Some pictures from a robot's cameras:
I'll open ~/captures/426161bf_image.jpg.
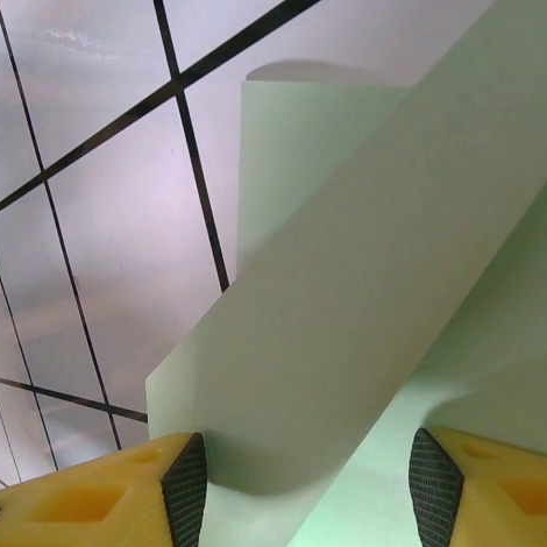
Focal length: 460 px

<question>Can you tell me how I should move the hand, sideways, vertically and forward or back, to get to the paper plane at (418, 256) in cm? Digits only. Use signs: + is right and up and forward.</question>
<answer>[1.7, 4.3, 0.0]</answer>
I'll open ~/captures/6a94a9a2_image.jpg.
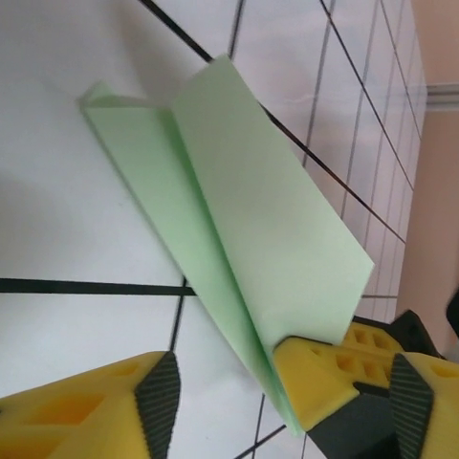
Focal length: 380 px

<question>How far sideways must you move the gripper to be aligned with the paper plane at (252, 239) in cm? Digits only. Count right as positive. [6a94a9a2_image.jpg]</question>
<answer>-1.2</answer>
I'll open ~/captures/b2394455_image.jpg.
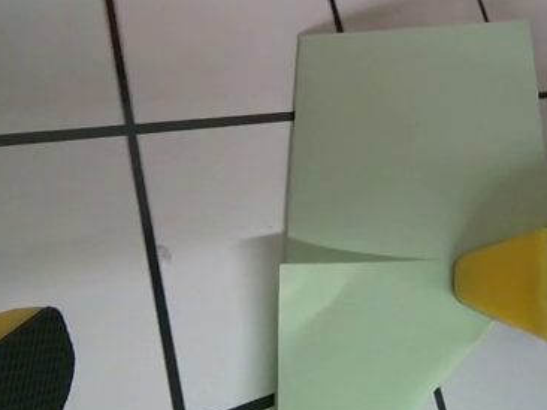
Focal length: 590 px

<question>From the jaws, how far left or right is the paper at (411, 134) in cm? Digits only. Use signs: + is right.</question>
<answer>2.5</answer>
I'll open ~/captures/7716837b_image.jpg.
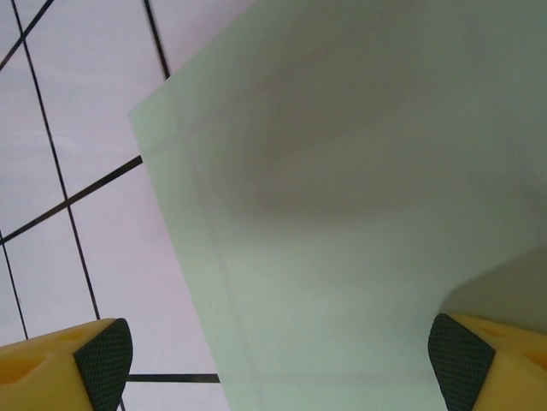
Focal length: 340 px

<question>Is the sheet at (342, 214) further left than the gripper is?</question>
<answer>no</answer>
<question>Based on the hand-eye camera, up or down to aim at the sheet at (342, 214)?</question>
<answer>up</answer>
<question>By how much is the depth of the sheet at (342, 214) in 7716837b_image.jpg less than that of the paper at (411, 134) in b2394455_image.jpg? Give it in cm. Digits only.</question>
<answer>12.5</answer>
